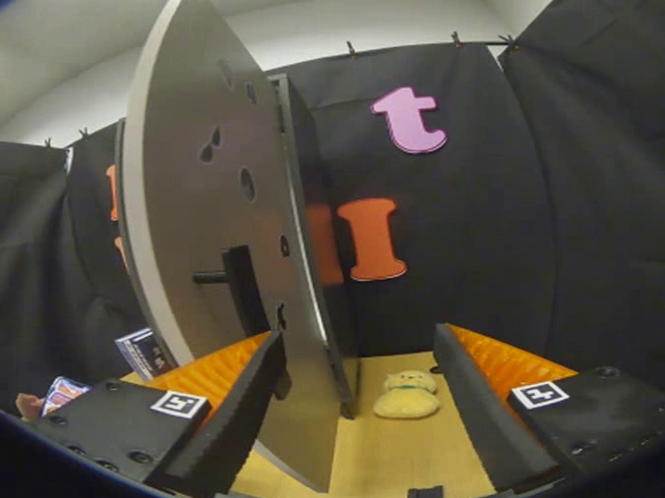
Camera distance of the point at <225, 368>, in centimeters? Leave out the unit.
11.4
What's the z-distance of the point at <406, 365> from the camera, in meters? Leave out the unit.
0.765
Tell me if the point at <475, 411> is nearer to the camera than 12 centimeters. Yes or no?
yes
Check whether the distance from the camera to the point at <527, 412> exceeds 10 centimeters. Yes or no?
no
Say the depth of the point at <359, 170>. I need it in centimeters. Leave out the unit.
80.1
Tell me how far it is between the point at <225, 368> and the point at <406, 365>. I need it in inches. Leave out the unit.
29.5
